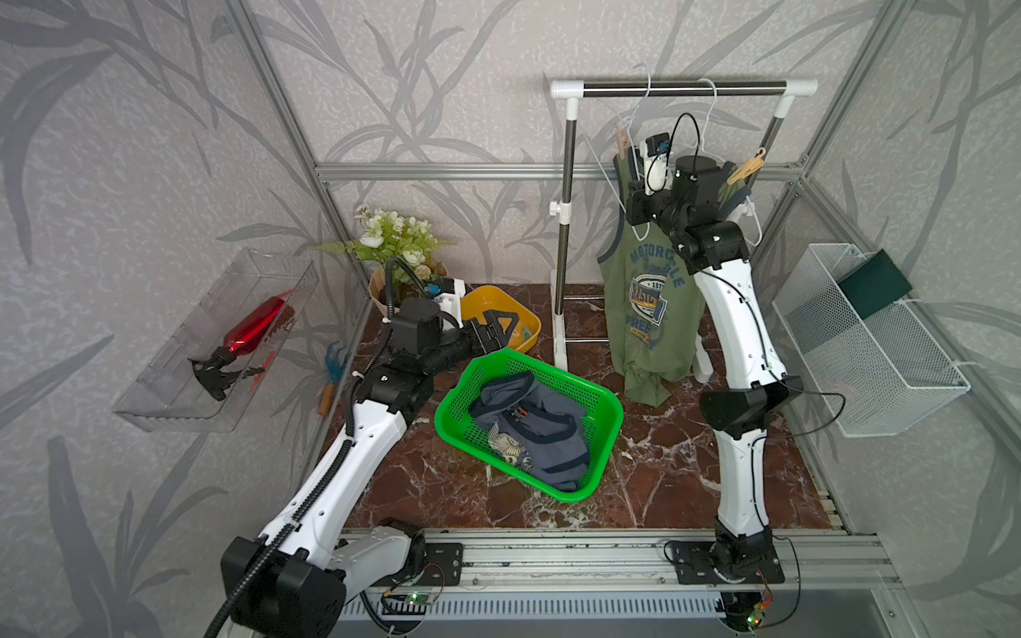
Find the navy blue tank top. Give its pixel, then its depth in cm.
(542, 431), 81.4 cm
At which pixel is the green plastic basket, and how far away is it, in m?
(602, 409), 0.885 m
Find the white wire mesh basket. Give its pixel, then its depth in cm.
(904, 380), 59.1 cm
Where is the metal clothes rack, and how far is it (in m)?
(785, 90), 0.644 m
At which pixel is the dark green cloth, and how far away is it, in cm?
(870, 291), 70.9 cm
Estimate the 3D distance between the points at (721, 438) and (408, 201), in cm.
91.3
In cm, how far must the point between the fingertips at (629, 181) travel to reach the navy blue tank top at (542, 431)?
53.3
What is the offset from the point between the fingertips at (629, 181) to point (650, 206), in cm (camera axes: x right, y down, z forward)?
1.3, 7.7, -9.7
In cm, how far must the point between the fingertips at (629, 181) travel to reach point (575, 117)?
16.5
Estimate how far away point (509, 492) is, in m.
0.842
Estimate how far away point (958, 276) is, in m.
0.638
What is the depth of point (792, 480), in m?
0.858
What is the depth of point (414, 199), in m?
1.039
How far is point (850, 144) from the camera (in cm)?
84.6
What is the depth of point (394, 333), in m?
0.545
